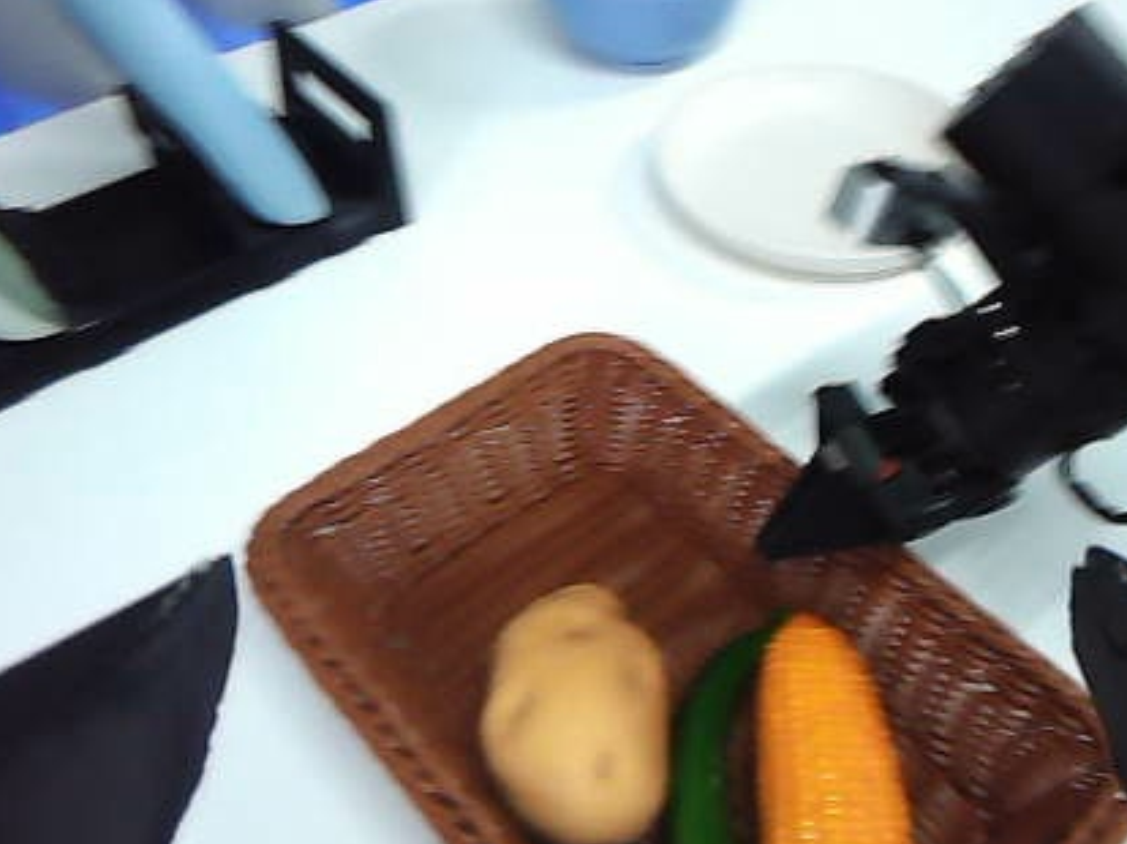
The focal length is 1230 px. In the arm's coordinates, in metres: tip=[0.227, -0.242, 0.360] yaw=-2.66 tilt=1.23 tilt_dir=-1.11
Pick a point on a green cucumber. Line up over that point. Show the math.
Green cucumber: pixel (709, 837)
Where the gripper would land: below the image
Error right in the image ≈ 0.027 m
Error up in the image ≈ 0.128 m
Image right, in the arm's axes = (cos(yaw), sin(yaw)) = (cos(-2.66), sin(-2.66)) = (-0.886, -0.463)
Image up, in the arm's axes = (-sin(yaw), cos(yaw)) = (0.463, -0.886)
Move = error right · image right + error up · image up = 0.027 · (-0.886, -0.463) + 0.128 · (0.463, -0.886) = (0.035, -0.126) m
New position = tip + move = (0.227, -0.242) + (0.035, -0.126) = (0.262, -0.368) m
Distance to move = √(0.035² + (-0.126)²) = 0.131 m
Already lined up (within 0.02 m)? 0.131 ≥ 0.02, so no
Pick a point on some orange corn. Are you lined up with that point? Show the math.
Orange corn: pixel (837, 807)
Where the gripper would land: below the image
Error right in the image ≈ 0.067 m
Error up in the image ≈ 0.126 m
Image right, in the arm's axes = (cos(yaw), sin(yaw)) = (cos(-2.66), sin(-2.66)) = (-0.886, -0.463)
Image up, in the arm's axes = (-sin(yaw), cos(yaw)) = (0.463, -0.886)
Move = error right · image right + error up · image up = 0.067 · (-0.886, -0.463) + 0.126 · (0.463, -0.886) = (-0.001, -0.143) m
New position = tip + move = (0.227, -0.242) + (-0.001, -0.143) = (0.226, -0.385) m
Distance to move = √((-0.001)² + (-0.143)²) = 0.143 m
Lined up (within 0.02 m)? 0.143 ≥ 0.02, so no
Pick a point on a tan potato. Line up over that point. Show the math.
Tan potato: pixel (578, 714)
Where the gripper would land: below the image
Error right in the image ≈ -0.018 m
Error up in the image ≈ 0.158 m
Image right, in the arm's axes = (cos(yaw), sin(yaw)) = (cos(-2.66), sin(-2.66)) = (-0.886, -0.463)
Image up, in the arm's axes = (-sin(yaw), cos(yaw)) = (0.463, -0.886)
Move = error right · image right + error up · image up = -0.018 · (-0.886, -0.463) + 0.158 · (0.463, -0.886) = (0.089, -0.132) m
New position = tip + move = (0.227, -0.242) + (0.089, -0.132) = (0.316, -0.374) m
Distance to move = √(0.089² + (-0.132)²) = 0.159 m
Already lined up (within 0.02 m)? 0.159 ≥ 0.02, so no
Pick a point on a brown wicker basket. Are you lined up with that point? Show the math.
Brown wicker basket: pixel (398, 510)
Where the gripper would land: below the image
Error right in the image ≈ -0.096 m
Error up in the image ≈ 0.260 m
Image right, in the arm's axes = (cos(yaw), sin(yaw)) = (cos(-2.66), sin(-2.66)) = (-0.886, -0.463)
Image up, in the arm's axes = (-sin(yaw), cos(yaw)) = (0.463, -0.886)
Move = error right · image right + error up · image up = -0.096 · (-0.886, -0.463) + 0.260 · (0.463, -0.886) = (0.205, -0.186) m
New position = tip + move = (0.227, -0.242) + (0.205, -0.186) = (0.432, -0.428) m
Distance to move = √(0.205² + (-0.186)²) = 0.277 m
Lined up (within 0.02 m)? 0.277 ≥ 0.02, so no
